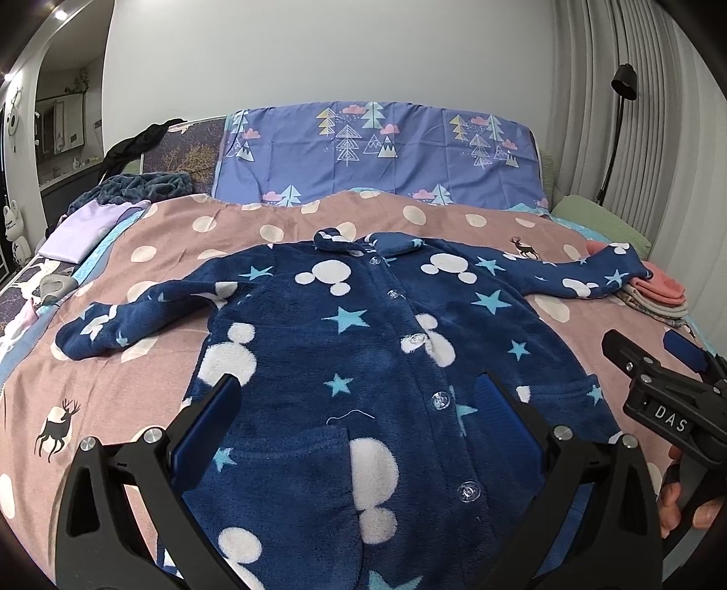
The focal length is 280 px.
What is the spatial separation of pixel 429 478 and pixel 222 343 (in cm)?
23.4

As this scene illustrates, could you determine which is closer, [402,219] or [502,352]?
[502,352]

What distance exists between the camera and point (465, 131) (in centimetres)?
104.5

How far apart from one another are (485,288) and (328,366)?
256 millimetres

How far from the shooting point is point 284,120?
99.4 centimetres

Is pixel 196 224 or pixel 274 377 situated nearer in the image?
pixel 274 377

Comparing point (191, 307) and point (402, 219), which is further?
point (402, 219)

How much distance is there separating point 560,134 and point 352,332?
174.1 cm

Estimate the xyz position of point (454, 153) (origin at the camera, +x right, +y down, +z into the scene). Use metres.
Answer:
(0.413, -0.620, 1.055)

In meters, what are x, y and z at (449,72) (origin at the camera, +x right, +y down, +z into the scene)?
(0.450, -1.117, 1.013)

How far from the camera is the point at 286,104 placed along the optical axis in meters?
1.04

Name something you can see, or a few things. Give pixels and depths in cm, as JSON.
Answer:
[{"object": "purple tree-print pillow", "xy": [377, 154], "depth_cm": 103.7}]

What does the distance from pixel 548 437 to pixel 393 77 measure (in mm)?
1450

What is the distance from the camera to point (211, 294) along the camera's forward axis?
29.7cm

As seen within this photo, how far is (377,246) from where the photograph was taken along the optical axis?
1.582ft

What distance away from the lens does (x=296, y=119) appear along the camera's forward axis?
1.00 metres

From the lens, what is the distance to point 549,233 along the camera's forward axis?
725 mm

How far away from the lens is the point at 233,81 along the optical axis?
949 mm
